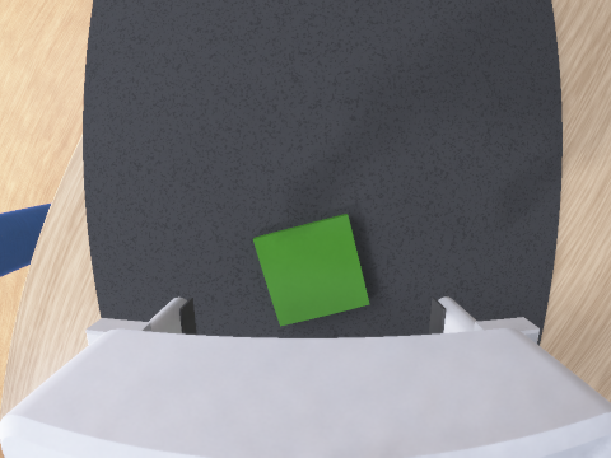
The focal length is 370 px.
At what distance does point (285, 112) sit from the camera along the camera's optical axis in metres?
0.19

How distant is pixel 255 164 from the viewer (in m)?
0.20

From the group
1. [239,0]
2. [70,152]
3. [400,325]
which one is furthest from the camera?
[70,152]

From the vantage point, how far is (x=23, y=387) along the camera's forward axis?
23.4cm

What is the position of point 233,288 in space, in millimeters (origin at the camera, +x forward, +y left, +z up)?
(208, 42, -34)

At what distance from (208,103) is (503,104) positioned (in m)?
0.17

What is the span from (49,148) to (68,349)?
0.97m

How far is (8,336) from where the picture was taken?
102.9 centimetres

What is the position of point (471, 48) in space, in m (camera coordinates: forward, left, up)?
(0.179, -0.095, 0.105)

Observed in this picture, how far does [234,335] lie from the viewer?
21.3 centimetres

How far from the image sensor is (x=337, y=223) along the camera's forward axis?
193mm

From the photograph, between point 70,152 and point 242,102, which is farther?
point 70,152

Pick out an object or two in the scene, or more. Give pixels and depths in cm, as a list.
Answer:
- tile (312,270): 19.8 cm

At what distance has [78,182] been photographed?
20.1cm

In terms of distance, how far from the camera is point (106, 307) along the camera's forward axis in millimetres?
213

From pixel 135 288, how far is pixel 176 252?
0.126 ft

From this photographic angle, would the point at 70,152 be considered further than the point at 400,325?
Yes

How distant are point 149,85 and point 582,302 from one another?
0.32m
